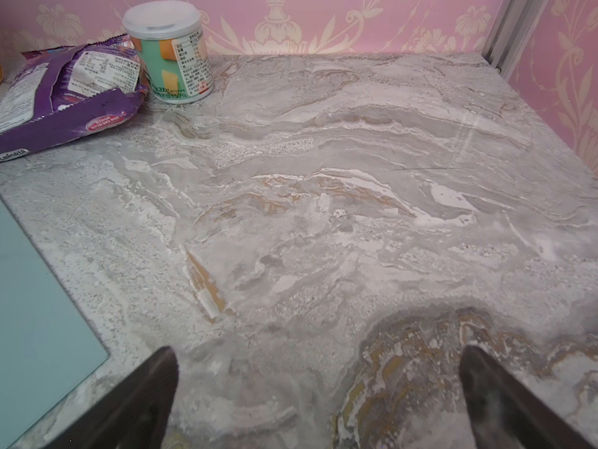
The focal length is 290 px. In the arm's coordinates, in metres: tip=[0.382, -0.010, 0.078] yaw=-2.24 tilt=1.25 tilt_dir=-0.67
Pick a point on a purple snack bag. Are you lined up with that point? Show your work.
Purple snack bag: pixel (63, 106)
Spot straight below the gripper: (315, 412)
Offset right in the picture: about -0.206 m
Offset up in the picture: about 0.181 m
Picture right, in the arm's axes = (cos(yaw), sin(yaw)) = (cos(-2.24), sin(-2.24)) = (-0.620, -0.784)
Picture up, in the arm's axes = (-sin(yaw), cos(yaw)) = (0.784, -0.620)
Move = offset right * picture right + offset up * picture up = -0.206 * (-0.620, -0.784) + 0.181 * (0.784, -0.620) = (0.270, 0.049) m
New position = tip + move = (0.382, -0.010) + (0.270, 0.049) = (0.652, 0.039) m
Length of the move = sqrt(0.270^2 + 0.049^2) = 0.274 m
Lined up (within 0.02 m)? 0.274 >= 0.02, so no
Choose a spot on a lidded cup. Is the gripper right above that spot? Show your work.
Lidded cup: pixel (170, 54)
Spot straight below the gripper: (315, 412)
Offset right in the picture: about -0.136 m
Offset up in the picture: about 0.243 m
Picture right, in the arm's axes = (cos(yaw), sin(yaw)) = (cos(-2.24), sin(-2.24)) = (-0.620, -0.784)
Picture up, in the arm's axes = (-sin(yaw), cos(yaw)) = (0.784, -0.620)
Move = offset right * picture right + offset up * picture up = -0.136 * (-0.620, -0.784) + 0.243 * (0.784, -0.620) = (0.275, -0.044) m
New position = tip + move = (0.382, -0.010) + (0.275, -0.044) = (0.657, -0.054) m
Length of the move = sqrt(0.275^2 + (-0.044)^2) = 0.278 m
Lined up (within 0.02 m)? 0.278 >= 0.02, so no
